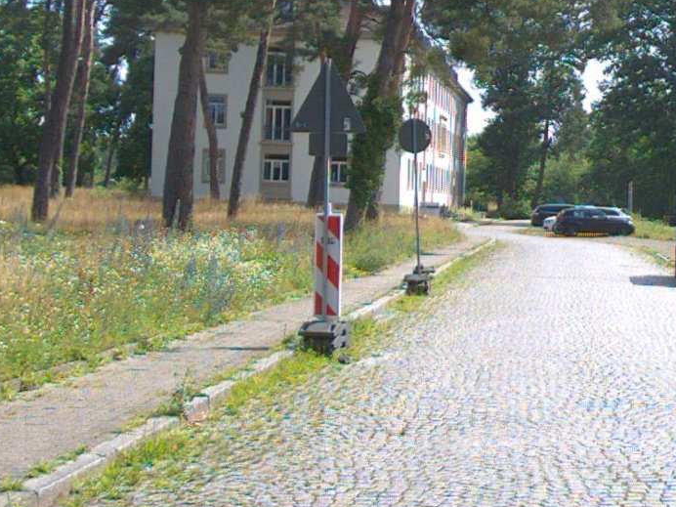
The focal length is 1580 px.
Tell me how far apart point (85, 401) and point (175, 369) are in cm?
235

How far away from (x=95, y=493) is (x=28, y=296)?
604cm

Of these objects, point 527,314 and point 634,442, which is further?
point 527,314

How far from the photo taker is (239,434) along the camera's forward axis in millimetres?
11126

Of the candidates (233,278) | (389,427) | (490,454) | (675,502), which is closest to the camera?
(675,502)

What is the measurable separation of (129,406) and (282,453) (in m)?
2.08

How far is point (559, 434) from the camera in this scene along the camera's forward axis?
429 inches

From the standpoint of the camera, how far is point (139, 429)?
35.0ft

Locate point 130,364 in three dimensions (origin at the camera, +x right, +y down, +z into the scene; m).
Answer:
(-1.81, 0.93, 14.50)

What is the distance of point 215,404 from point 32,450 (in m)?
2.85

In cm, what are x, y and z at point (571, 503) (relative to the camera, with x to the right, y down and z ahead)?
(119, 123, 805)

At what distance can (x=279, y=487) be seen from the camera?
868cm

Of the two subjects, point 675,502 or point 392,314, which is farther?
point 392,314

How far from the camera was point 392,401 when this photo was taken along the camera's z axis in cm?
1252

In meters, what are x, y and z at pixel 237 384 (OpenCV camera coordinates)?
(-0.80, 1.02, 13.23)

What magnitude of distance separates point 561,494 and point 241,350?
8063 millimetres

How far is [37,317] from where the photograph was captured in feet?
46.7

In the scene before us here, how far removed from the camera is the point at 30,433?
10.3 metres

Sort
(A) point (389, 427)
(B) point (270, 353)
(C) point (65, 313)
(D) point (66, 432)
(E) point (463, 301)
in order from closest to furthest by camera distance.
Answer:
(D) point (66, 432) → (A) point (389, 427) → (C) point (65, 313) → (B) point (270, 353) → (E) point (463, 301)

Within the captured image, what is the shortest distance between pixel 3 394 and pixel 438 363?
5.02m

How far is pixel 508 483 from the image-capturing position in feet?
28.7

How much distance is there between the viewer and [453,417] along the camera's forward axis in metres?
11.7

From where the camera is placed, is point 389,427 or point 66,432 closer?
point 66,432
